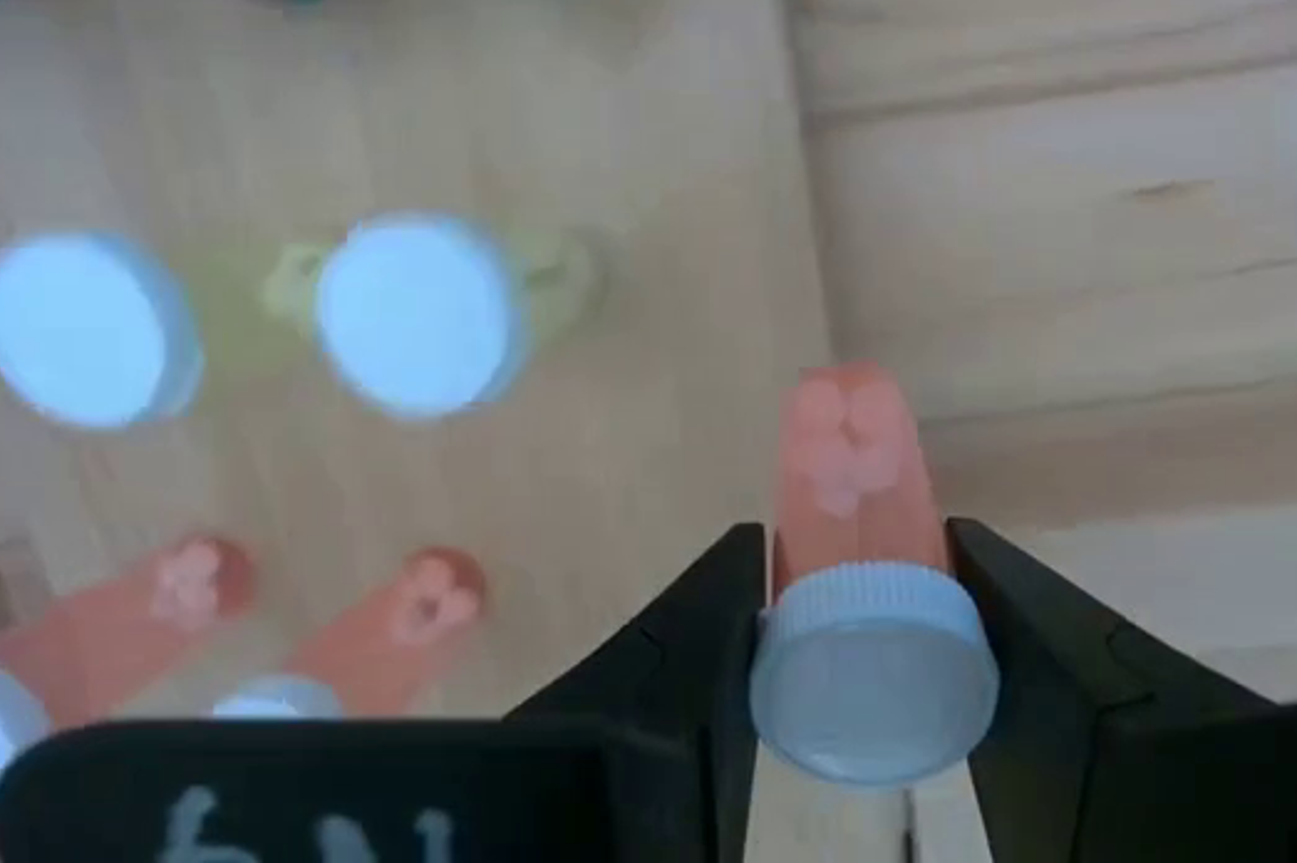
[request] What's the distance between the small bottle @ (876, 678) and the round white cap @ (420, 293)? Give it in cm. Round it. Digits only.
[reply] 7
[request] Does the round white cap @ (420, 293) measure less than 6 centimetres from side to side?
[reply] yes
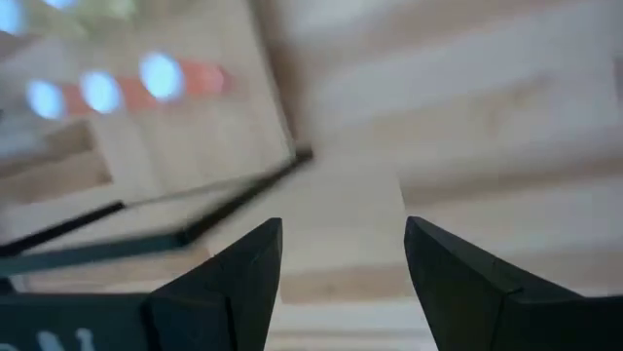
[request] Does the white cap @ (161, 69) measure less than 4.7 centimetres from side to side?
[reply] yes
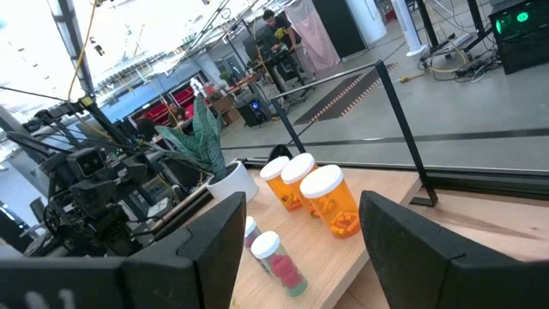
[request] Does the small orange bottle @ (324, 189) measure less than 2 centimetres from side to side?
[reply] no
